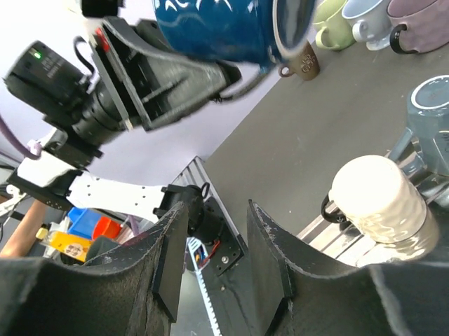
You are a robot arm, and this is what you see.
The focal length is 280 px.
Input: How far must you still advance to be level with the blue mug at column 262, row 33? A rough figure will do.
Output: 0.09 m.
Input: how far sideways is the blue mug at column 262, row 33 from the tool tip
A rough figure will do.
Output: Right 0.03 m.
